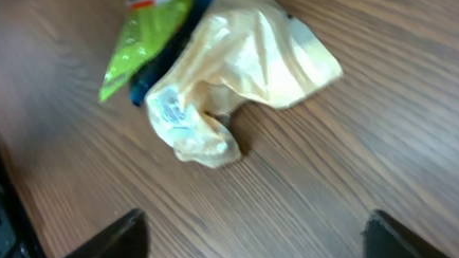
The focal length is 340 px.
left or right of the gripper, the pale green packet?
a) right
b) left
=> b
Find how much the pale green packet is above or below the end effector axis, per the wrist camera. Report lengths in m.
=> up by 0.018 meters
How far past the fingertips, in the pointing direction, is the pale green packet?
a) 0.076 meters
b) 0.039 meters
c) 0.285 meters
d) 0.147 meters
=> c
